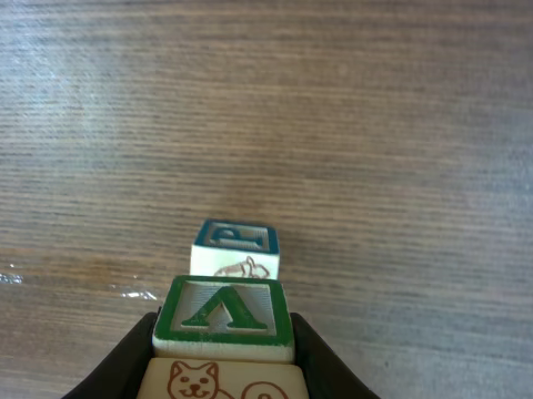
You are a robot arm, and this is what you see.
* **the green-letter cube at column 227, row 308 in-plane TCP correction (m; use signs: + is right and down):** [0.00, -0.01]
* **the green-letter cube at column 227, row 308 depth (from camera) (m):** 0.09
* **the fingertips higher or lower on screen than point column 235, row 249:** lower
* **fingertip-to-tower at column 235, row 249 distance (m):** 0.03
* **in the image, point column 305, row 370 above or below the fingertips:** below
